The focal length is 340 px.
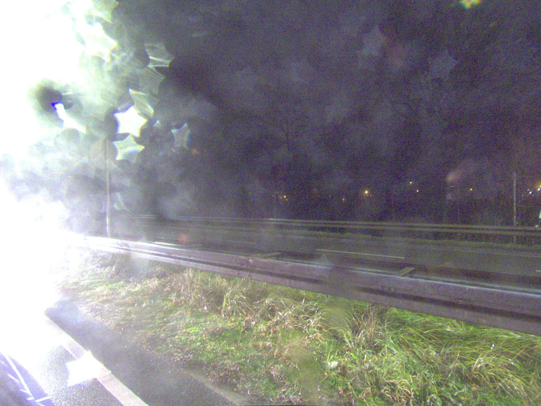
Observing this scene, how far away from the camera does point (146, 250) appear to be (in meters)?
6.44

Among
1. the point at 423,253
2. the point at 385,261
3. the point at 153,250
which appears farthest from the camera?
the point at 423,253

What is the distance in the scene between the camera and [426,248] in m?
12.5

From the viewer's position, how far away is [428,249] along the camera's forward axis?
1245cm

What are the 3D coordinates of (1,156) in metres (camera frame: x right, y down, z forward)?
(-14.98, -2.50, 19.36)

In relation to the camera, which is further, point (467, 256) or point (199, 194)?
point (199, 194)

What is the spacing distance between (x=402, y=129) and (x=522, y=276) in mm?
22753

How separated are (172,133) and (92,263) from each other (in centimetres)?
6261

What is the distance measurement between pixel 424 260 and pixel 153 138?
71.8m

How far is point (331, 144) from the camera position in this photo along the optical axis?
124 feet

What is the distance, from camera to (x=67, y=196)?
60282 mm

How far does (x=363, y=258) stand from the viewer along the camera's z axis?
883cm

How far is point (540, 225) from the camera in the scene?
42.6 feet

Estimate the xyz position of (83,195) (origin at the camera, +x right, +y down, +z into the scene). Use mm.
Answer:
(-28450, -1166, 52556)

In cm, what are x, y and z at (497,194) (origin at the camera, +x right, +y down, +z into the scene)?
(999, -38, 1447)

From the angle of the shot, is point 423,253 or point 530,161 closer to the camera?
point 423,253

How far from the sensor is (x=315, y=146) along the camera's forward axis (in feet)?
114

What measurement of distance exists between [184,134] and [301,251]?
167ft

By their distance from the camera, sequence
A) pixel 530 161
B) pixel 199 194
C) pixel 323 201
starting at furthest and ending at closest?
pixel 199 194 → pixel 323 201 → pixel 530 161

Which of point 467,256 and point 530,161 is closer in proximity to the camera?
point 467,256

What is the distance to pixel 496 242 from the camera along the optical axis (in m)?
12.0

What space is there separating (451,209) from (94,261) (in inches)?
699

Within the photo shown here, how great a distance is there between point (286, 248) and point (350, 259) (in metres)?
3.21
